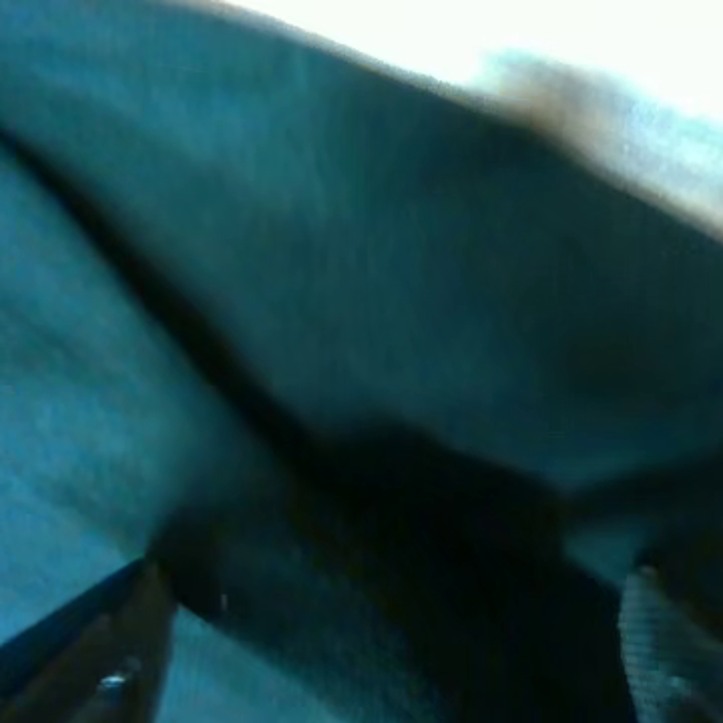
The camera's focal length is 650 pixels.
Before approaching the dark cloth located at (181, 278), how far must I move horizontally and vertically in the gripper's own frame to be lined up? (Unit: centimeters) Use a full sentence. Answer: The in-plane displacement from the gripper axis to the dark cloth located at (181, 278) amounts to 3.8 centimeters to the left and 3.6 centimeters up.
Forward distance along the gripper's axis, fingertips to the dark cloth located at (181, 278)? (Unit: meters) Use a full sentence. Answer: Measured along the approach axis, the fingertips are short of the dark cloth located at (181, 278) by 0.038 meters.
